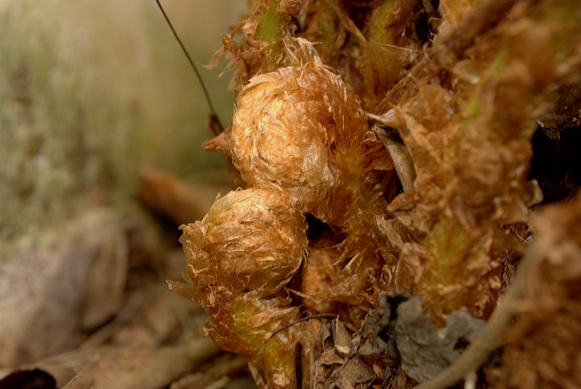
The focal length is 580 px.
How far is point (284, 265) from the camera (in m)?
0.106
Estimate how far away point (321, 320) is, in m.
0.114
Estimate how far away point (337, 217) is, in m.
0.113
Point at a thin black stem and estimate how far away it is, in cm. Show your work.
Location: (306, 318)
Edges: (268, 337), (336, 313)
Size in pixels = √((336 - 268)² + (337 - 313)²) = 72 px
Actual size ≈ 1.4 cm
Distance from the camera = focal length · actual size / size in pixels = 580 · 1.4 / 72 = 11.3 cm
